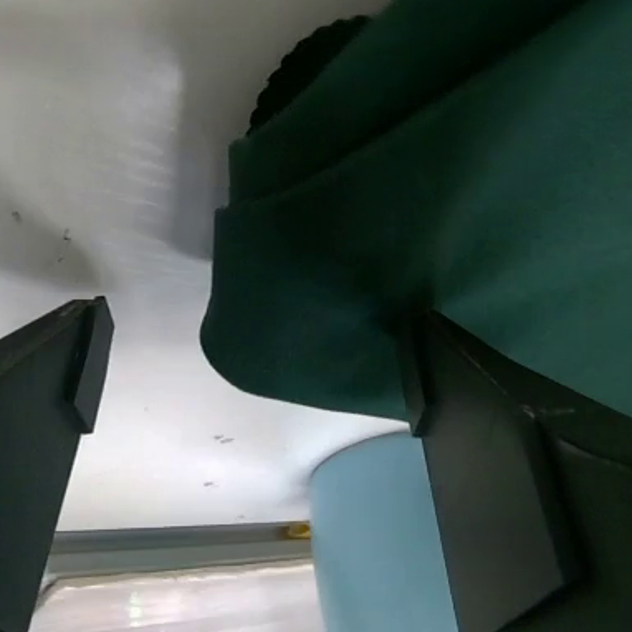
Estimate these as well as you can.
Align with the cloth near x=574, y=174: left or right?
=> right
